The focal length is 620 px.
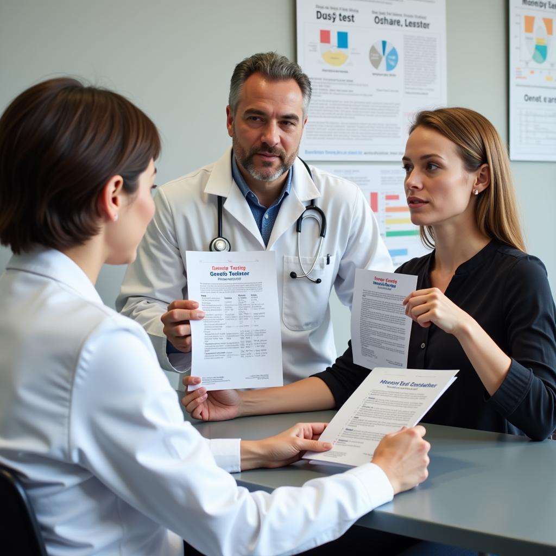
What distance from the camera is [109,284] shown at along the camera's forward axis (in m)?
2.46

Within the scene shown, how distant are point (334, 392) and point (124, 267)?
1.16 m

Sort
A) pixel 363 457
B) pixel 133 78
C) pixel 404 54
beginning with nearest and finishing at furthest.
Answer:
pixel 363 457 < pixel 133 78 < pixel 404 54

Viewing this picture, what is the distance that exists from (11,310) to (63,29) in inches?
70.9

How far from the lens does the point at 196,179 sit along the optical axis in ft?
6.81

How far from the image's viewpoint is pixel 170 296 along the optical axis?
6.65ft

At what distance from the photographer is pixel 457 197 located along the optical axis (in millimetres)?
1699

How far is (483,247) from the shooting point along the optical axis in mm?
1683

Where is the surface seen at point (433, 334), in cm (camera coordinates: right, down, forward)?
(42, 15, 167)

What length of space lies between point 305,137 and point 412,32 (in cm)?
82

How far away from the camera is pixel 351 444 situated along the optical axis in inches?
49.9

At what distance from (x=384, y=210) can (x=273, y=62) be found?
51.9 inches

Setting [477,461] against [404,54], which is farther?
[404,54]

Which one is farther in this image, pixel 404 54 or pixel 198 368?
pixel 404 54

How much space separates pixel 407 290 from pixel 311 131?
5.06ft

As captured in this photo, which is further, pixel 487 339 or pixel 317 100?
pixel 317 100

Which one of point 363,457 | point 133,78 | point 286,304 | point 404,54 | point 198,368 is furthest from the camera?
point 404,54

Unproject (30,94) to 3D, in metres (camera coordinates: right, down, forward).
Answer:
(-0.37, -0.27, 0.91)

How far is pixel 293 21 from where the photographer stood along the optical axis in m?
2.79

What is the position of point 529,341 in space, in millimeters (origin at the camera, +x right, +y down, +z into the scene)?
(580, 147, 1430)

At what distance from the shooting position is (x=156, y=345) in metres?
1.77

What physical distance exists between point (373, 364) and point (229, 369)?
0.38 m

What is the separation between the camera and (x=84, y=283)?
0.95 metres
